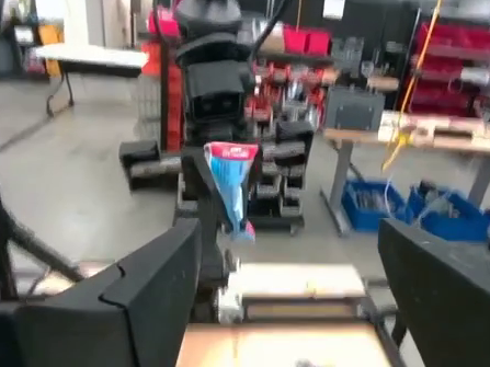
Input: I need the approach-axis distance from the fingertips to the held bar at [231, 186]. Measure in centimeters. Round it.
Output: 17 centimeters ahead.
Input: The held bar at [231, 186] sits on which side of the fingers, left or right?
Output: Should be left.
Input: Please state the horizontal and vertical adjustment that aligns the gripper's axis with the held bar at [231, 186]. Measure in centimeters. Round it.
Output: Move the gripper 3 centimeters left and 6 centimeters down.
